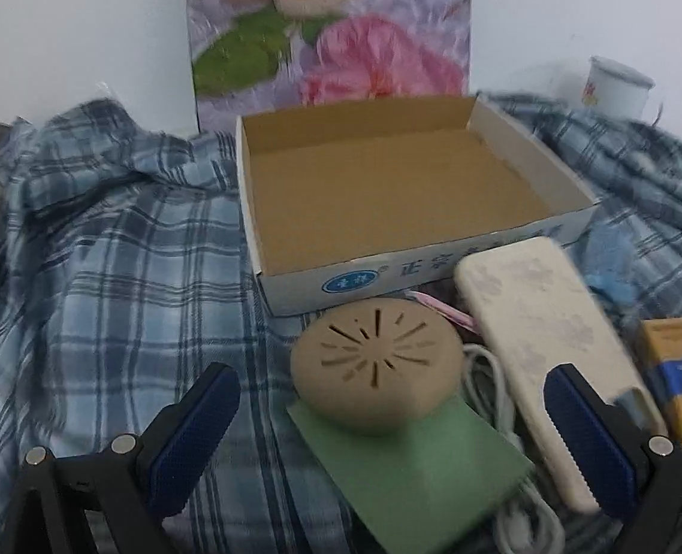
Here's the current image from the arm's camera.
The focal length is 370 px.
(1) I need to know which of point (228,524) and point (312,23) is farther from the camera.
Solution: point (312,23)
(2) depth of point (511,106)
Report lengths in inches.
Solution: 13.4
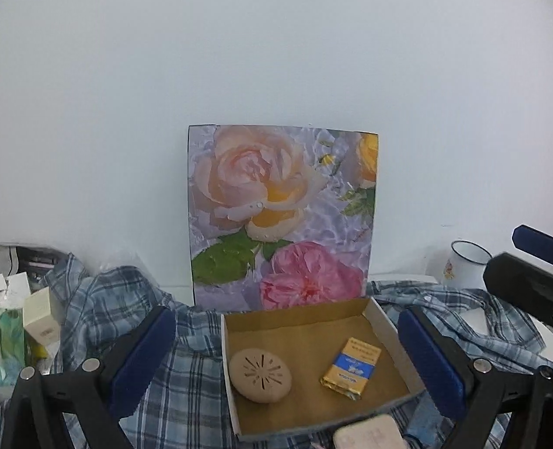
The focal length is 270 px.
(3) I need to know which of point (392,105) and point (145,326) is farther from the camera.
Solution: point (392,105)
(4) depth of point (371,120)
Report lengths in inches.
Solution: 16.2
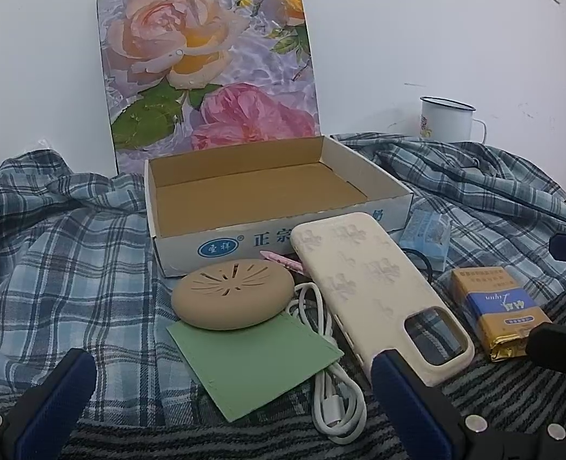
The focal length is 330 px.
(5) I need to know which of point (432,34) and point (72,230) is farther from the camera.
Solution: point (432,34)
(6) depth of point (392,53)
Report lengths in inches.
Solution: 21.2
